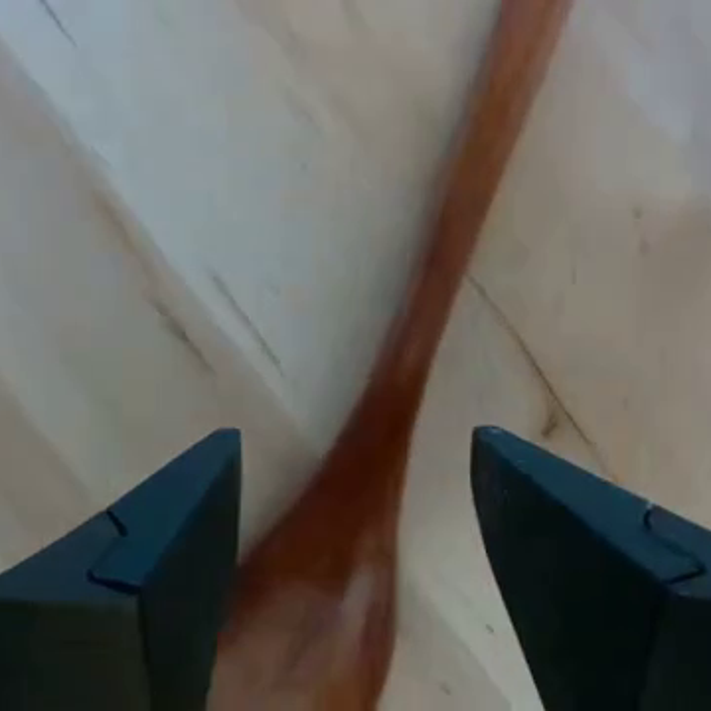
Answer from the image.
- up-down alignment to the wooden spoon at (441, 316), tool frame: 1.7 cm up
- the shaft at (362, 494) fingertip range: 2.6 cm
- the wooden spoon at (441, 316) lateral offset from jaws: 1.6 cm right
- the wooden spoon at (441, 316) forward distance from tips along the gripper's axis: 2.8 cm
